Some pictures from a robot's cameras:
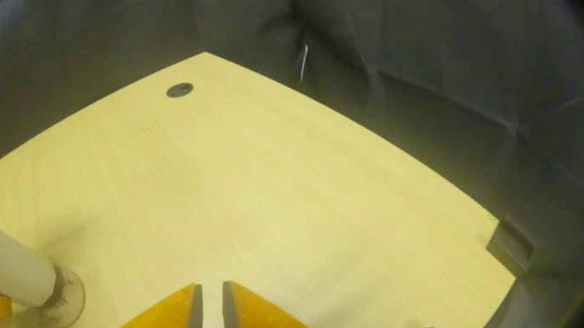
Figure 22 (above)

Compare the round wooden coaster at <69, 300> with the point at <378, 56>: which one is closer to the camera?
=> The round wooden coaster at <69, 300>.
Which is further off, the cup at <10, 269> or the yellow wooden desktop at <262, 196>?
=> The yellow wooden desktop.
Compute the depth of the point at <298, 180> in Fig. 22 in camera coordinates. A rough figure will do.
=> 0.31 m.
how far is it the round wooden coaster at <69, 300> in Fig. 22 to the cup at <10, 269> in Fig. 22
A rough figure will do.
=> 0.09 m.
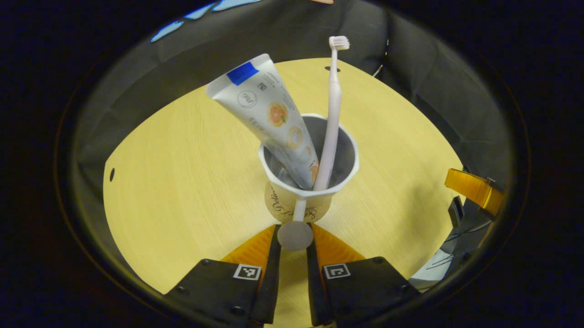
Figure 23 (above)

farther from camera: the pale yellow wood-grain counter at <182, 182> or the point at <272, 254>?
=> The pale yellow wood-grain counter at <182, 182>.
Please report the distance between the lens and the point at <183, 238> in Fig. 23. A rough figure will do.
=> 0.17 m.
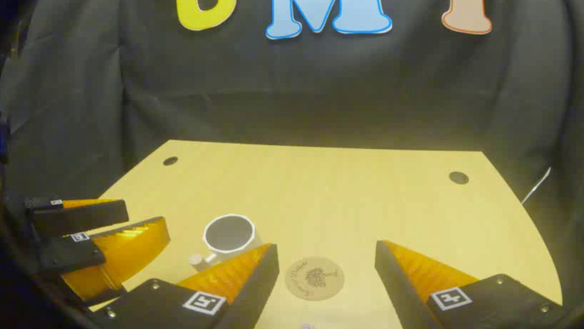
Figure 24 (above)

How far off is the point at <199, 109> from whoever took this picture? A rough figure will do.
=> 0.76 m.
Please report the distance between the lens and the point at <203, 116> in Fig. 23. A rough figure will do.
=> 0.29 m.
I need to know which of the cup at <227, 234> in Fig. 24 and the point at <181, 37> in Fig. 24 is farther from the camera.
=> The point at <181, 37> in Fig. 24.
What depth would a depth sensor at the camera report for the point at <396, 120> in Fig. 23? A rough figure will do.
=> 0.27 m.
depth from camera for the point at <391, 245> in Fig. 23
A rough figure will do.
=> 0.16 m.
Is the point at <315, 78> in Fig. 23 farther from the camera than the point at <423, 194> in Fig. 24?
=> Nope.
